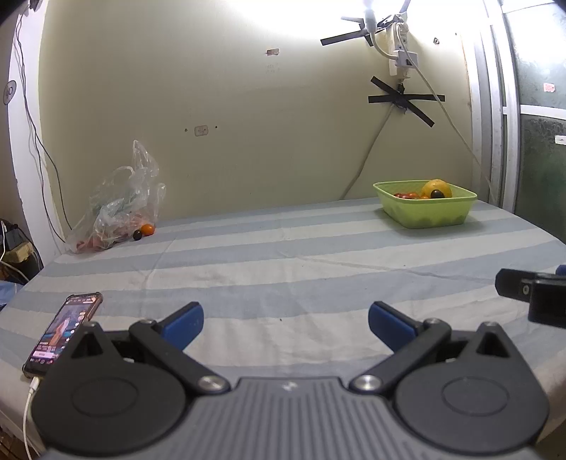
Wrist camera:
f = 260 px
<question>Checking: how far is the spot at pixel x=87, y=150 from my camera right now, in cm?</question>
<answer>57.1 centimeters.</answer>
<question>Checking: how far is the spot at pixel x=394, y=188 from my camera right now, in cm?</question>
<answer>53.7 centimeters.</answer>
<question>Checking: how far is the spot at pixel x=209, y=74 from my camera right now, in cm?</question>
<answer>52.8 centimeters.</answer>
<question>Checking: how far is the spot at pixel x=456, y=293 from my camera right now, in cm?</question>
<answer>25.0 centimeters.</answer>
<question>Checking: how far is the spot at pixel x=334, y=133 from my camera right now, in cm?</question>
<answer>60.5 centimeters.</answer>
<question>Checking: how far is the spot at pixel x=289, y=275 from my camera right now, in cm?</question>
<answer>33.1 centimeters.</answer>
